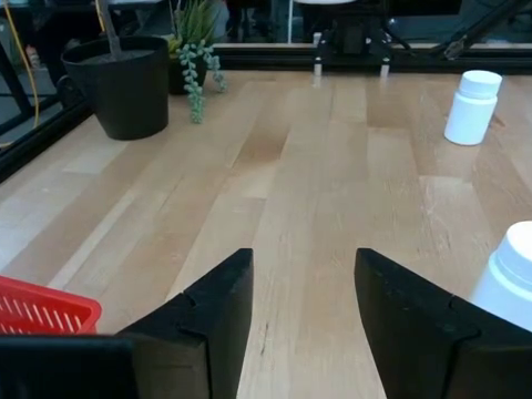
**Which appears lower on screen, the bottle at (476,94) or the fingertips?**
the fingertips

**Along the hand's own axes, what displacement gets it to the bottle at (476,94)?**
right by 202 millimetres, up by 36 millimetres and forward by 275 millimetres

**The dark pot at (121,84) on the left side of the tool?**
yes

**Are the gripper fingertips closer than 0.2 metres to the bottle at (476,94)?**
no

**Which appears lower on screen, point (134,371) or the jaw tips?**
point (134,371)

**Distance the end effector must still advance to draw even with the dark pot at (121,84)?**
roughly 305 millimetres

